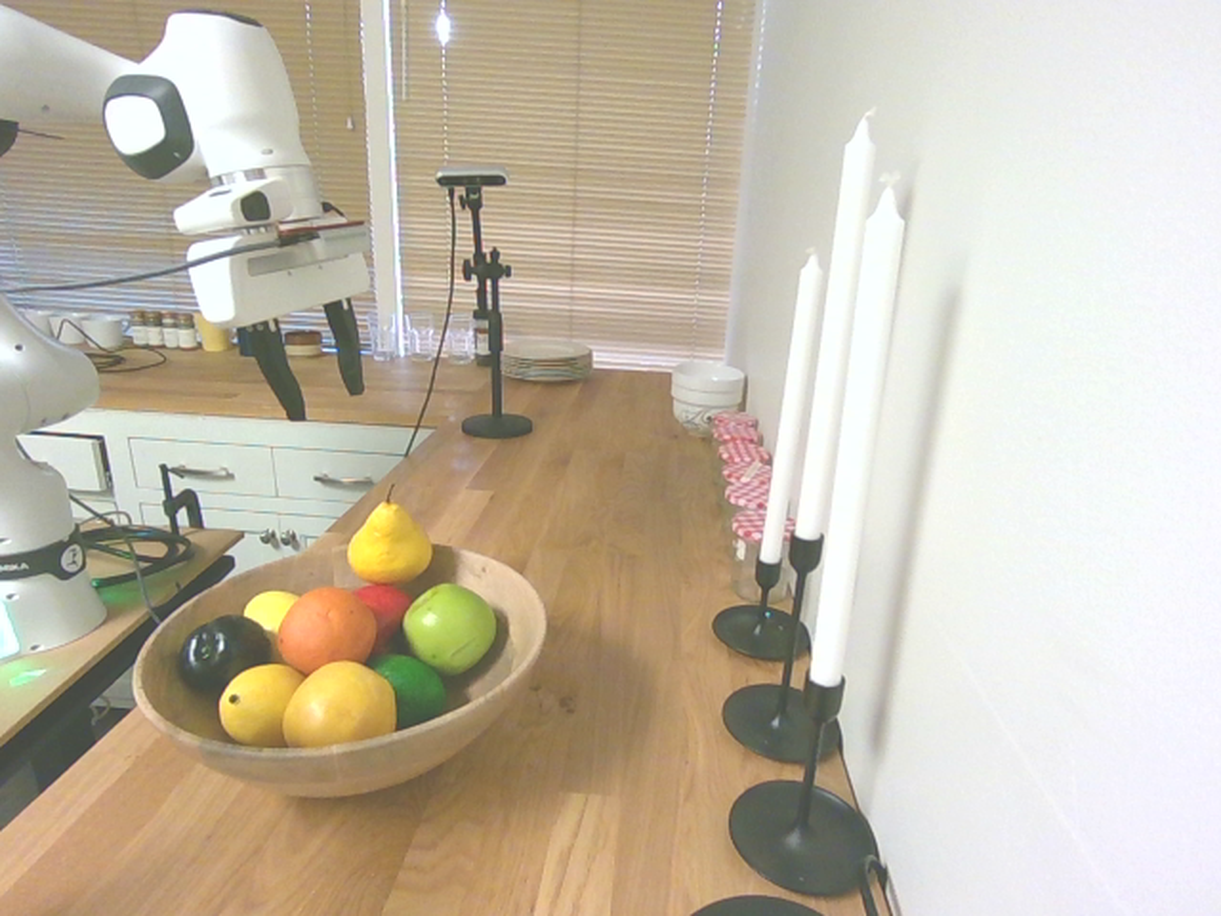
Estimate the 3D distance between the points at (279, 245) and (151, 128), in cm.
13.3
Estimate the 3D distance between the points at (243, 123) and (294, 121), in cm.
4.8
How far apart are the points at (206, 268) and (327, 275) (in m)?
0.128
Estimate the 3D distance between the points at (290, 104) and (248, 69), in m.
0.042
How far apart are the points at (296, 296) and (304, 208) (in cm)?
7.9
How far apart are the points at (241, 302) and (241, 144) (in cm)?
13.5
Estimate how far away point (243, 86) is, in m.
0.621
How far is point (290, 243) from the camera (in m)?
0.686
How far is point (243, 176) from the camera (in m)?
0.639
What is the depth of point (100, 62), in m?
0.757
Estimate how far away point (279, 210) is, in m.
0.649
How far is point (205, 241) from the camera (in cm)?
61.9
